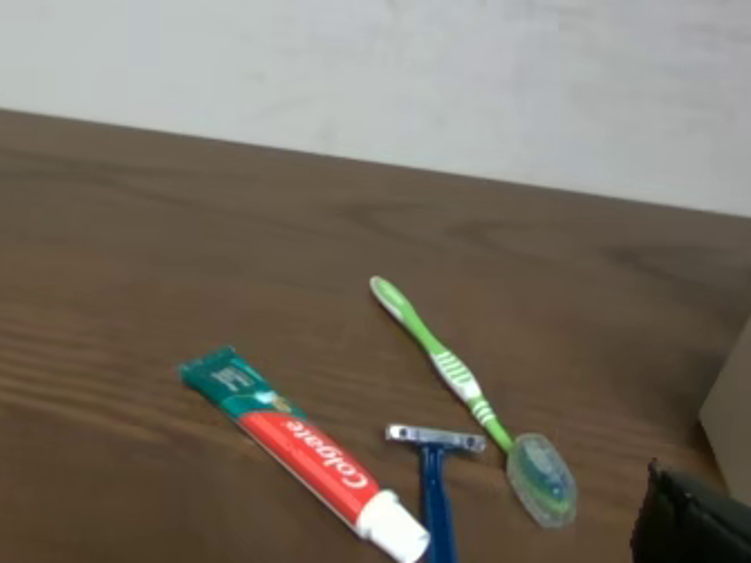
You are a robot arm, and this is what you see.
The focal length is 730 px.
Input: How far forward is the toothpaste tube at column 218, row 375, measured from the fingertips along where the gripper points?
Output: around 22.1 centimeters
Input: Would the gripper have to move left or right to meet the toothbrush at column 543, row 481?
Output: right
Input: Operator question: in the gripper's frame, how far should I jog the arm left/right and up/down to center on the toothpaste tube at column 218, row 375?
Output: left: 2.9 centimeters / down: 13.5 centimeters
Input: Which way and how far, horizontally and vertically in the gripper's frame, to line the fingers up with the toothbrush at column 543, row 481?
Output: right: 11.4 centimeters / down: 15.0 centimeters
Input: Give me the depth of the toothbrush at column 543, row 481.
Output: around 30.9 centimeters
